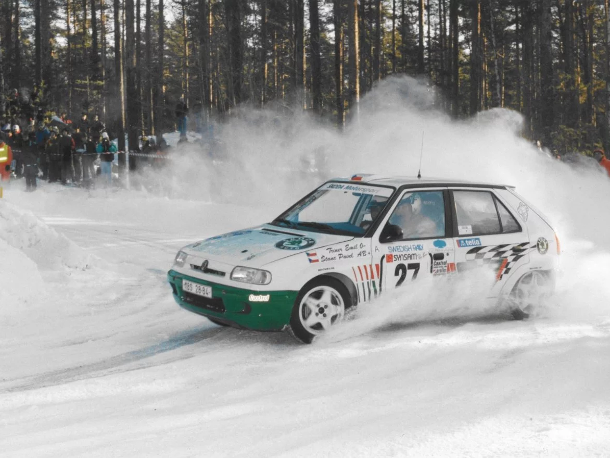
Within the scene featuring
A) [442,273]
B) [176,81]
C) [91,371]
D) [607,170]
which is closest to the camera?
[91,371]

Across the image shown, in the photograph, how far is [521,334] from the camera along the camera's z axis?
712 cm

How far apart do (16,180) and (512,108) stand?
4339 centimetres

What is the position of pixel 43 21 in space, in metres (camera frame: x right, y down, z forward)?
(-12.33, -9.79, 34.84)

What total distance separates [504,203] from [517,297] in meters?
0.99

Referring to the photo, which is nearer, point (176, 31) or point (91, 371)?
point (91, 371)

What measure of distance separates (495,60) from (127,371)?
30527 mm

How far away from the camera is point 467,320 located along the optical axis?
7.78 m

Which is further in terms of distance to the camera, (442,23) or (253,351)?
(442,23)

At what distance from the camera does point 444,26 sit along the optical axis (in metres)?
49.8

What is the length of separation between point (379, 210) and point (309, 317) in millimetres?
1321

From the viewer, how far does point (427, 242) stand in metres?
7.19

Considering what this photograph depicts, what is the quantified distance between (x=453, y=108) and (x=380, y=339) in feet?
124

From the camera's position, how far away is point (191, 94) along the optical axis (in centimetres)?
5871

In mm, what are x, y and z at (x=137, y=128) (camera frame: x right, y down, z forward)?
(-6220, -3722, 27373)

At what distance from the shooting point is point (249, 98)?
28708 mm

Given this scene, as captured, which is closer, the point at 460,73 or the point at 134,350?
the point at 134,350

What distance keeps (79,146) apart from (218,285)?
1958 cm

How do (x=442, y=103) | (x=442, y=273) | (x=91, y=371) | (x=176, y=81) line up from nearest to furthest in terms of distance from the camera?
(x=91, y=371)
(x=442, y=273)
(x=442, y=103)
(x=176, y=81)

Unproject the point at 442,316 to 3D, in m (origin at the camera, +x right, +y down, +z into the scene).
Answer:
(1.40, 0.89, 7.50)

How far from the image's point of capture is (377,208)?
724 cm

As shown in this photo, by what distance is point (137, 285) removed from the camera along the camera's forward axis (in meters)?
9.89

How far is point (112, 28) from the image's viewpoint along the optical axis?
204ft
